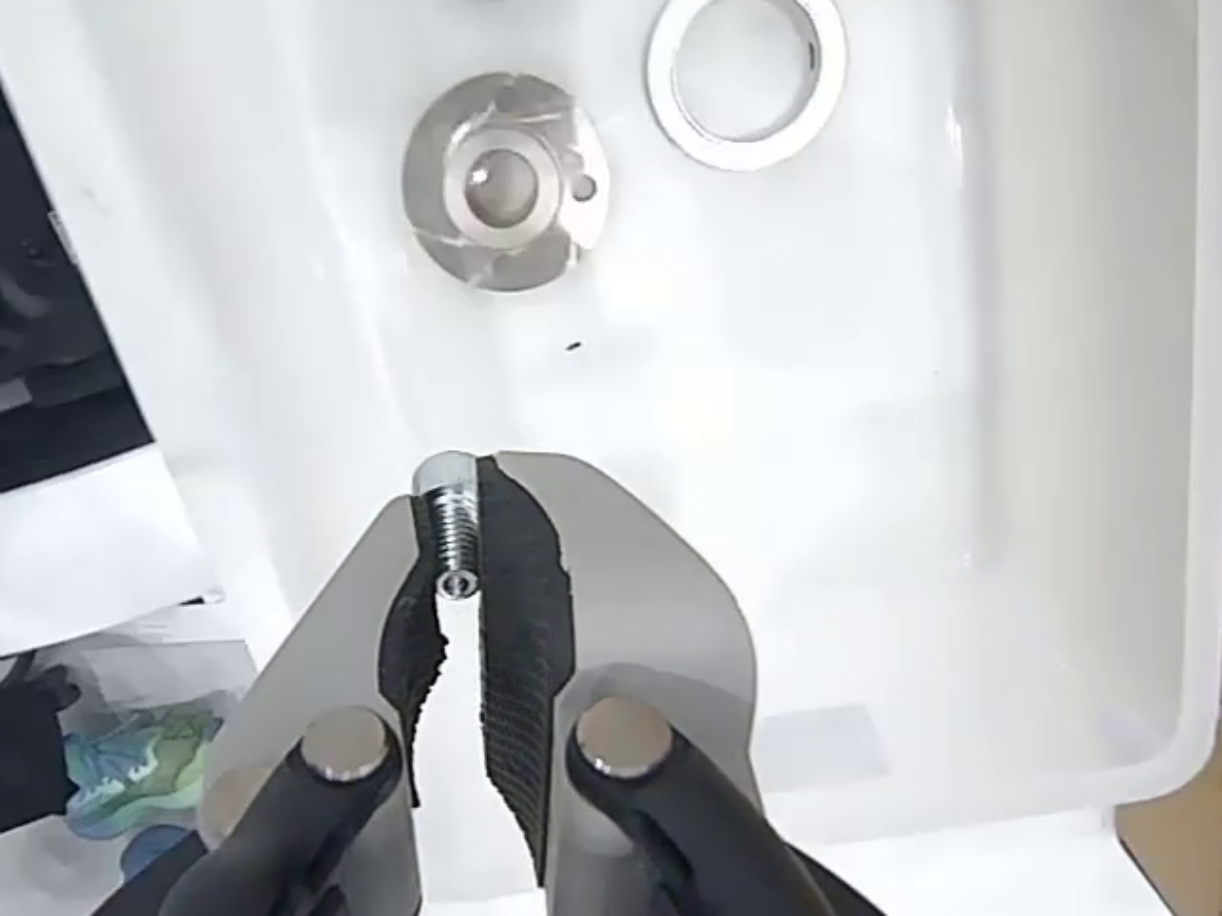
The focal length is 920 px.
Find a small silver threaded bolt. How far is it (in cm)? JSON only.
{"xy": [449, 479], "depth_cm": 12.7}
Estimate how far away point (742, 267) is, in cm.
25.5
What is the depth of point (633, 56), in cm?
23.5
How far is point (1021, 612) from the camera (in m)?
0.291
